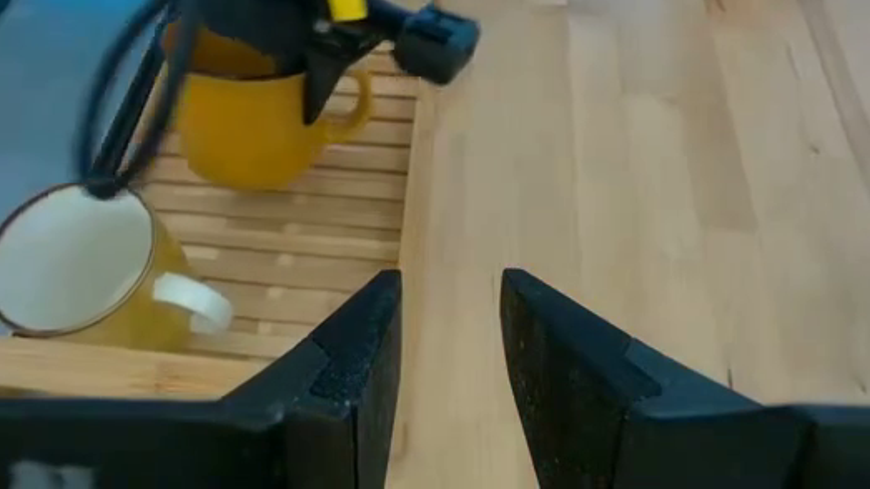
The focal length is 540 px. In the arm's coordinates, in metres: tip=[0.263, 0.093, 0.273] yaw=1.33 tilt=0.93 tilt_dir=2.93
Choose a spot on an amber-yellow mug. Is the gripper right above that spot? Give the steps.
Amber-yellow mug: at (85, 275)
Where the gripper would land: (433, 469)
Offset right in the picture ≈ -0.190 m
Offset up in the picture ≈ 0.082 m
Picture right, in the arm's axes = (cos(yaw), sin(yaw)) = (cos(1.33), sin(1.33)) = (0.238, 0.971)
Picture up, in the arm's axes = (-sin(yaw), cos(yaw)) = (-0.971, 0.238)
Move = offset right × picture right + offset up × picture up = -0.190 × (0.238, 0.971) + 0.082 × (-0.971, 0.238) = (-0.125, -0.165) m
New position = tip + move = (0.263, 0.093) + (-0.125, -0.165) = (0.138, -0.072) m
Length of the move = √((-0.125)² + (-0.165)²) = 0.207 m
Lined up (within 0.02 m)? 0.207 ≥ 0.02, so no
